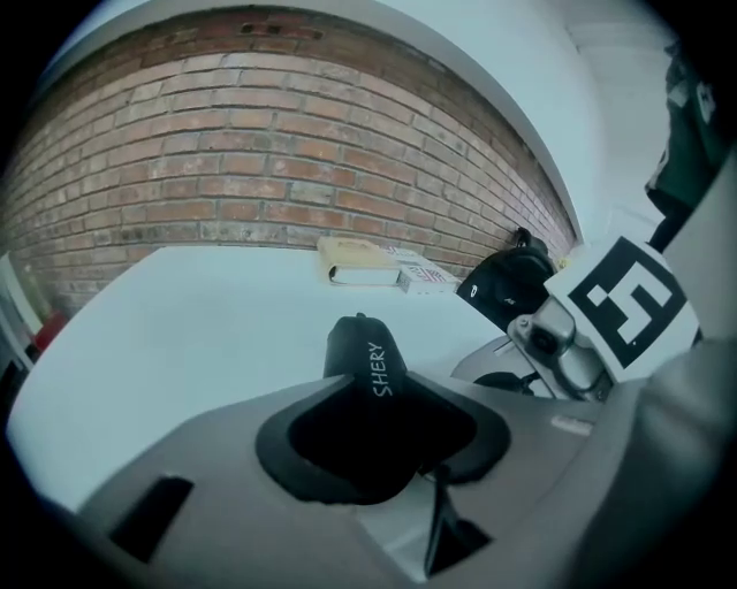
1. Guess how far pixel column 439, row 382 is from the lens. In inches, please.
3.2 inches
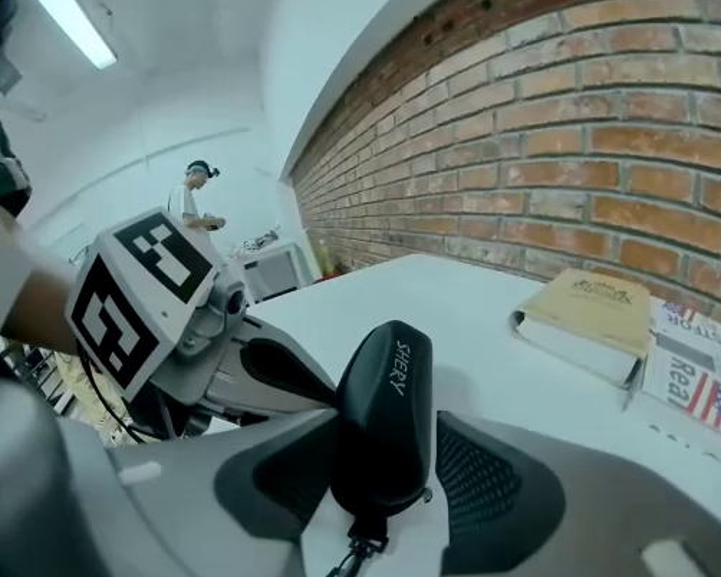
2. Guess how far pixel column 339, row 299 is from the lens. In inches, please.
18.9 inches
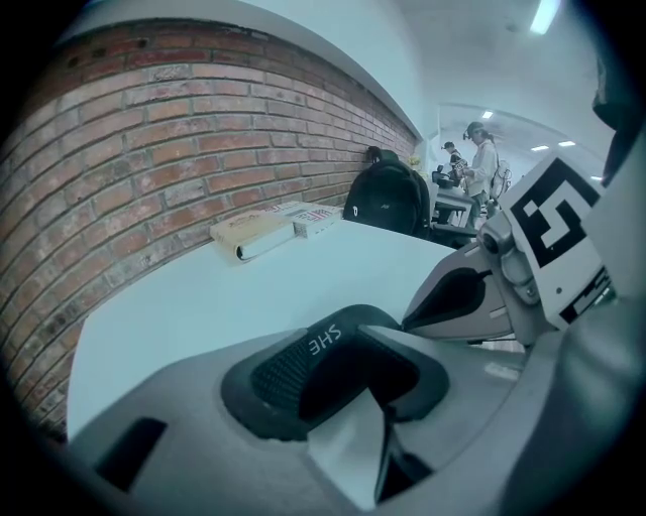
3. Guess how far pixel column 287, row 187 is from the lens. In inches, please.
21.8 inches
